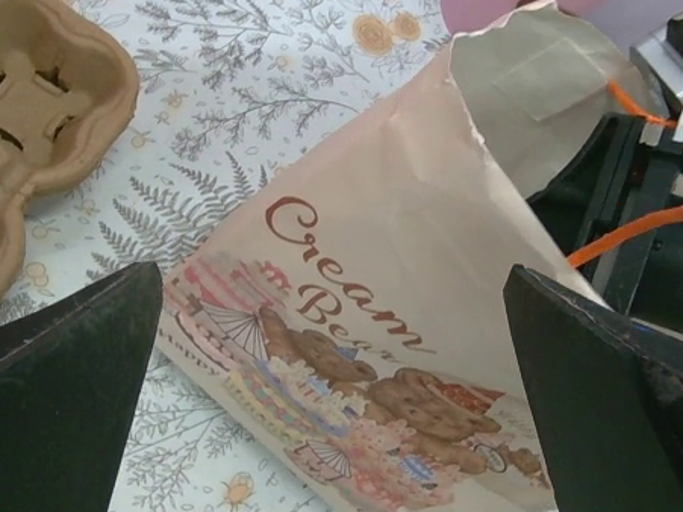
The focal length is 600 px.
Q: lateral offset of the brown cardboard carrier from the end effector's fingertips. 0.195 m left
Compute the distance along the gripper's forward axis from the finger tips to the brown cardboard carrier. around 0.203 m
